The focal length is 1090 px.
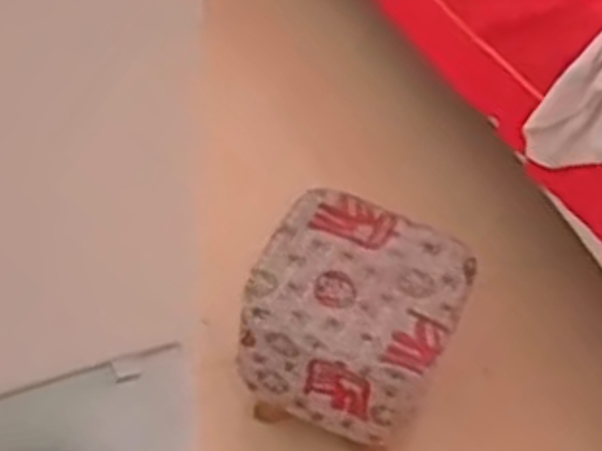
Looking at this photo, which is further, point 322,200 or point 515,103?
point 515,103

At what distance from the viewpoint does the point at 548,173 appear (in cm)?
169.6

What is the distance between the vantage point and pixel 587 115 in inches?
59.76

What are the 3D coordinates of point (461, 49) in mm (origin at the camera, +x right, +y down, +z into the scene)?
(263, -291, 1823)

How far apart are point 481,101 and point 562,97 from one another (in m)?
0.307

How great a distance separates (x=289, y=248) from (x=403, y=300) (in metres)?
0.170

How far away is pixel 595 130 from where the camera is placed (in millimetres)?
1526

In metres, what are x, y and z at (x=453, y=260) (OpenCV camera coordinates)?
(0.206, 0.048, 1.504)

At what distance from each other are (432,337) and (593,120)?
378mm

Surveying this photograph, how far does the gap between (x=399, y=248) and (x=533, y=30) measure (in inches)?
16.16

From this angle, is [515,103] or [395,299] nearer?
[395,299]

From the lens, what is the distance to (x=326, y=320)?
4.669 feet

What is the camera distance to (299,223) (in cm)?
148.4

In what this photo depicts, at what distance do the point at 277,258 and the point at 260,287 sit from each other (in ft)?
0.149

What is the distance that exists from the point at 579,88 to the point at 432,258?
302 millimetres

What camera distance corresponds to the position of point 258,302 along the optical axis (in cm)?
144.5

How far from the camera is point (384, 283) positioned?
1497mm

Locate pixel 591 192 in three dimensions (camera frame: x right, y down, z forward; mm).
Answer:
(416, -47, 1609)

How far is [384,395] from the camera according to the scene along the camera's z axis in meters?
1.444

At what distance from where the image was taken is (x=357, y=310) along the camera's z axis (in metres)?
1.439
